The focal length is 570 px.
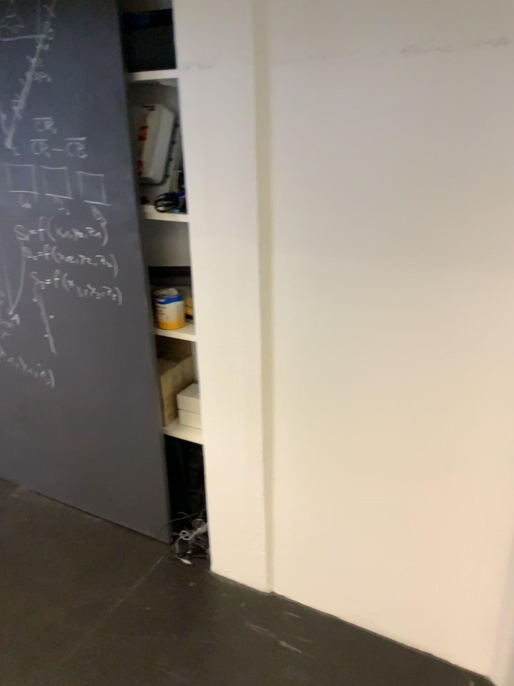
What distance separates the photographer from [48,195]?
190cm

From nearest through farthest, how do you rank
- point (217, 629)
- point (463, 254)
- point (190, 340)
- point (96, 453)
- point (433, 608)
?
point (463, 254)
point (433, 608)
point (217, 629)
point (190, 340)
point (96, 453)

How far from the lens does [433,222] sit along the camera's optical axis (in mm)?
1305

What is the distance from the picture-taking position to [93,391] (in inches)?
83.7

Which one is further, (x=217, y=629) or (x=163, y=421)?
(x=163, y=421)

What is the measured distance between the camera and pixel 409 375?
1.46m

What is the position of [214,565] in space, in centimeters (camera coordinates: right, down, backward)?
(-15, 82, -204)

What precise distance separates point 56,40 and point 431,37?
3.62 ft

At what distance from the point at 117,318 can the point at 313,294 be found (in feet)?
2.48

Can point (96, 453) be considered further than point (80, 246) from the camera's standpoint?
Yes

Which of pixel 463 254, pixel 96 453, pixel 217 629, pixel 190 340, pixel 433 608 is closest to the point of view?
pixel 463 254

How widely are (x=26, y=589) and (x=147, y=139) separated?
1598 mm

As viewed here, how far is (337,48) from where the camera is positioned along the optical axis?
128cm

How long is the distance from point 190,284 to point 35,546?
47.8 inches

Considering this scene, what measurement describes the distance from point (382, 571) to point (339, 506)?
9.2 inches

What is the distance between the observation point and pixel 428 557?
1615 mm

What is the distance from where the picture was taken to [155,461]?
210 cm

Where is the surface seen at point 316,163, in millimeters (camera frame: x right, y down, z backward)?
(147, -422, -1393)

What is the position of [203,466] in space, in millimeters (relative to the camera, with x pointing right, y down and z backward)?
(-177, 440, -1912)

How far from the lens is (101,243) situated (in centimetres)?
186

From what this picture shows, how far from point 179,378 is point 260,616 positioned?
852 mm

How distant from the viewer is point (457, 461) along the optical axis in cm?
147

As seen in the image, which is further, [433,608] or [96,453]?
[96,453]
